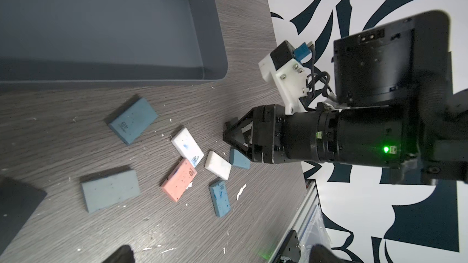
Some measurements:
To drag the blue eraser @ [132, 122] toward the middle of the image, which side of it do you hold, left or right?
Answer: right
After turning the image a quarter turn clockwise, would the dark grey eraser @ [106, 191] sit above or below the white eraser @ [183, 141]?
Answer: above
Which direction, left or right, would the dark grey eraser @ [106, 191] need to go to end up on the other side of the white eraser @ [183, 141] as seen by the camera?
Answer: right
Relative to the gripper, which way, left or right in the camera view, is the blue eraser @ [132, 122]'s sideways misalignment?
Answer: left
